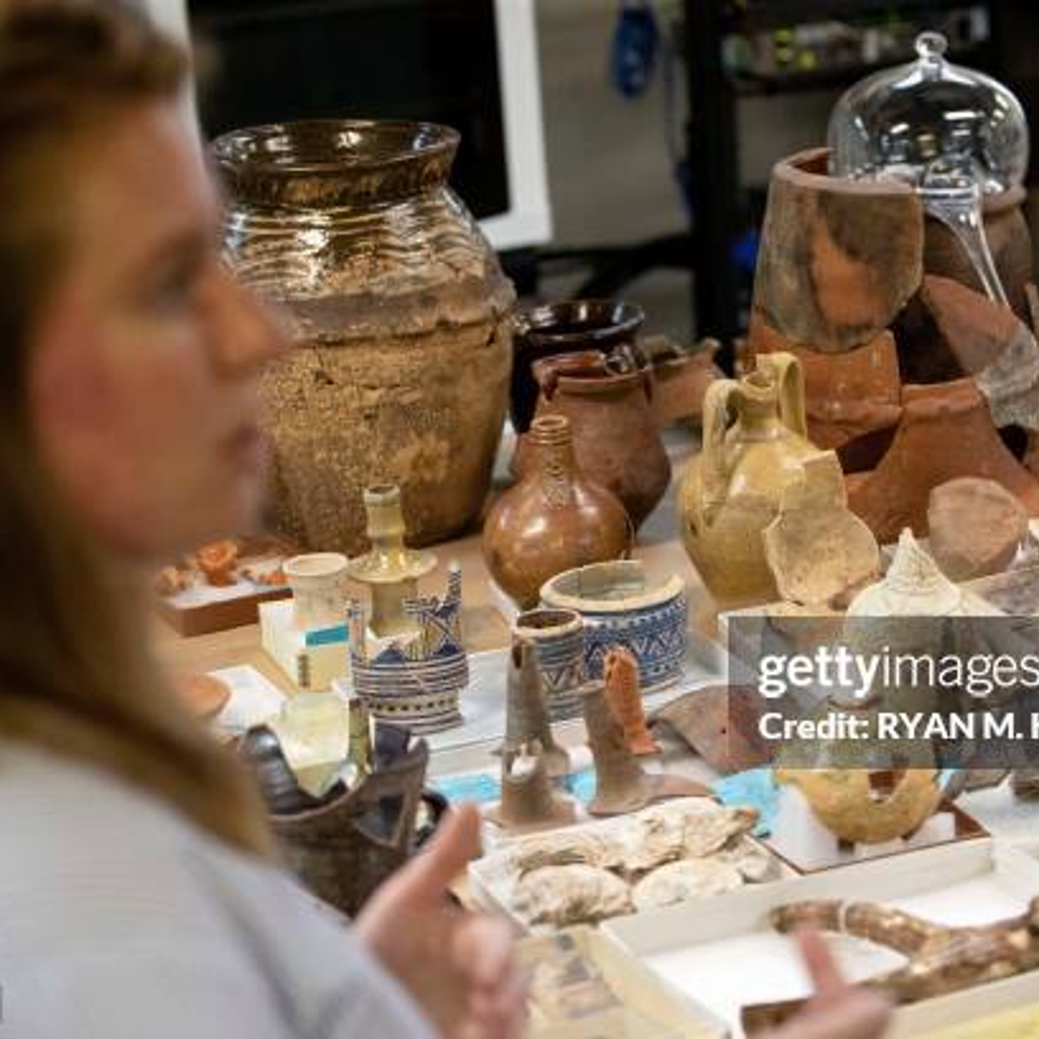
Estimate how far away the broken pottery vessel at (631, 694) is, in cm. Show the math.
Edges: (613, 646), (642, 757)
Physical span: about 10.5 cm
Span in pixels = sqrt((642 - 613)^2 + (757 - 646)^2) = 115 px
Focal length: about 2280 px
Distance = focal length * physical span / span in pixels = 2280 * 10.5 / 115 = 208.2 cm
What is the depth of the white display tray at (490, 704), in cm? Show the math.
Edges: (461, 714), (725, 678)
Physical span: about 26.2 cm
Span in pixels = sqrt((725 - 461)^2 + (714 - 678)^2) = 266 px
Distance = focal length * physical span / span in pixels = 2280 * 26.2 / 266 = 224.6 cm
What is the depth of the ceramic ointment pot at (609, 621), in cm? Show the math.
Edges: (540, 606), (687, 606)
Physical span: about 14.4 cm
Span in pixels = 687 - 540 = 147 px
Distance = focal length * physical span / span in pixels = 2280 * 14.4 / 147 = 223.3 cm
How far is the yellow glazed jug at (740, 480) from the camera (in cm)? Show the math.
Edges: (790, 353), (714, 602)
Physical span: about 27.0 cm
Span in pixels = sqrt((790 - 714)^2 + (602 - 353)^2) = 260 px
Distance = focal length * physical span / span in pixels = 2280 * 27.0 / 260 = 236.8 cm
